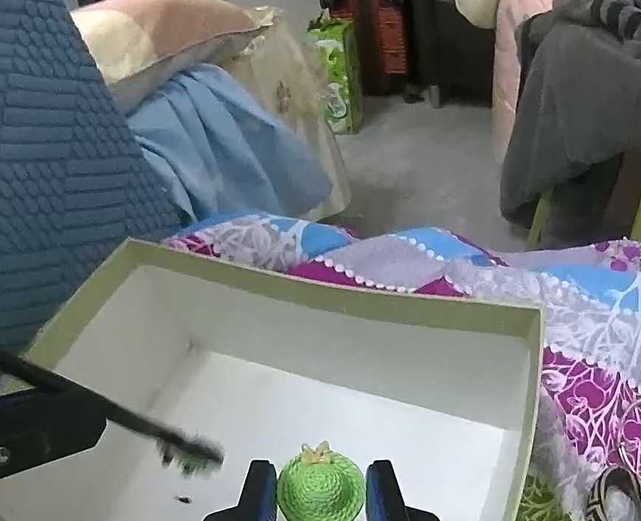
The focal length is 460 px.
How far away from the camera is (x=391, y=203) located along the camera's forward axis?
1.127 m

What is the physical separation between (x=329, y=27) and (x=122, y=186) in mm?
1113

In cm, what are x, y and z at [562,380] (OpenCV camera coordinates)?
(15.8, 7.1, 25.8)

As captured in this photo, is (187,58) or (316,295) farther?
(187,58)

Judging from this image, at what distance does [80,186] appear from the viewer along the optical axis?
300mm

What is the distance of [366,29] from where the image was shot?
4.639ft

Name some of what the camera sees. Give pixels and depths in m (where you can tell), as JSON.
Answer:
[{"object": "patterned ring", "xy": [618, 515]}, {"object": "white open box", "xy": [529, 397]}, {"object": "green hat-shaped hair clip", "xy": [322, 491], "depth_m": 0.107}]

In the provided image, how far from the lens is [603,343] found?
0.260m

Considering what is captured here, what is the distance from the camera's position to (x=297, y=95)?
718mm

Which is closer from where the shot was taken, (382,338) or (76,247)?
(382,338)

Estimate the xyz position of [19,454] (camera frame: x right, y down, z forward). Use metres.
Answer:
(-0.081, 0.047, 0.093)

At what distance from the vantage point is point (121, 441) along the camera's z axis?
275 mm

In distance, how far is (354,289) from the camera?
8.14 inches

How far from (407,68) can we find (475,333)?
4.895ft

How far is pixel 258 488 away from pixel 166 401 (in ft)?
0.757

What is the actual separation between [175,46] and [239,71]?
15.4cm

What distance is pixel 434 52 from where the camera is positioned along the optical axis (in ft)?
4.414

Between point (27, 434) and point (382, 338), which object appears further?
point (382, 338)
